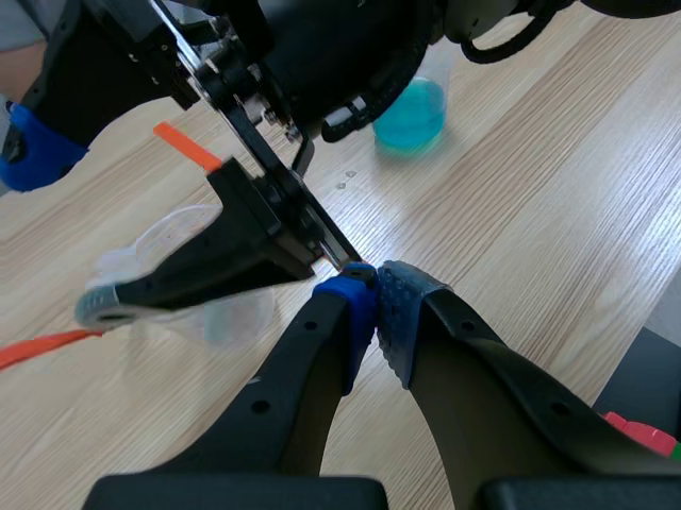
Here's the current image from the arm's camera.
> Is the spot at (363, 181) less than 25 cm from the camera?
(a) Yes
(b) No
(b)
> Say whether the spot at (549, 421) sits closer to the lens than the spot at (333, 320) does.
(a) Yes
(b) No
(a)
> how far is the spot at (549, 421) from the spot at (333, 320) in real life
(a) 2.1 cm
(b) 3.2 cm
(c) 4.7 cm
(c)
> Is the spot at (544, 258) or is the spot at (403, 304) the farther one from the camera?
(a) the spot at (544, 258)
(b) the spot at (403, 304)
(a)
> Depth to the spot at (247, 428), please.
(a) 4.3 cm
(b) 2.9 cm
(c) 2.0 cm
(d) 6.3 cm
(d)
> What's the z-distance of the spot at (121, 290) from the camera?
(a) 31.1 cm
(b) 16.6 cm
(b)
